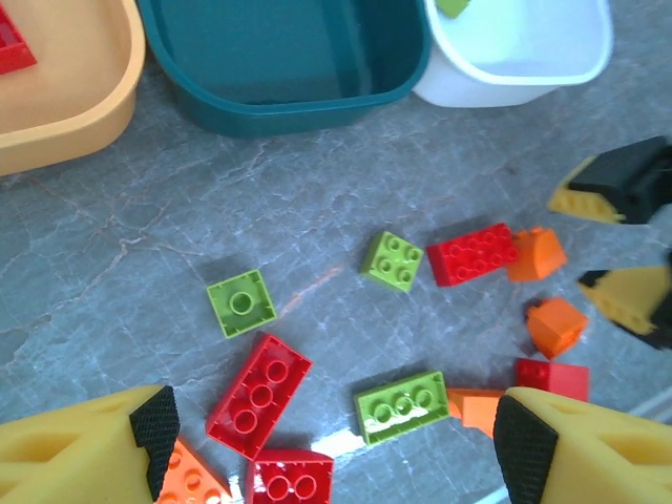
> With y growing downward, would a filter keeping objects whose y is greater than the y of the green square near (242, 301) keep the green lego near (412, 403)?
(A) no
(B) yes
B
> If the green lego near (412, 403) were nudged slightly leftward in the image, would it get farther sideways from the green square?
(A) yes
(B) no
B
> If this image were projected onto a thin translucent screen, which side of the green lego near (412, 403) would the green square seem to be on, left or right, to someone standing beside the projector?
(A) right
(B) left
B
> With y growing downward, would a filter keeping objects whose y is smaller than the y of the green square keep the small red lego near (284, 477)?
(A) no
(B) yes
A
